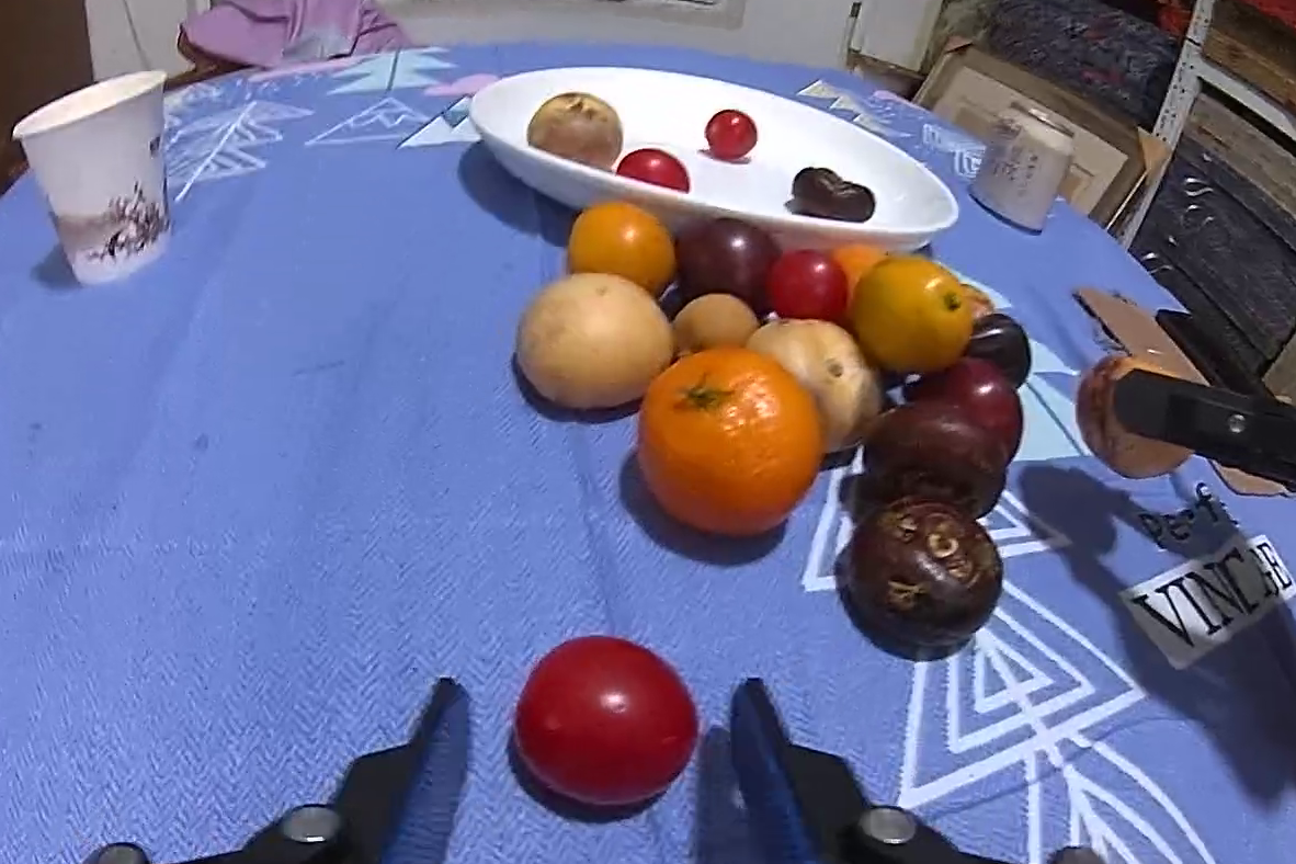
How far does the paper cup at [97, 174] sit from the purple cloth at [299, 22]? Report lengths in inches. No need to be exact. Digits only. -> 37
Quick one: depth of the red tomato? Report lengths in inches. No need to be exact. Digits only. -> 4
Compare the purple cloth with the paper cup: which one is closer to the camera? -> paper cup
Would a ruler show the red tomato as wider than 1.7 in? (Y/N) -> N
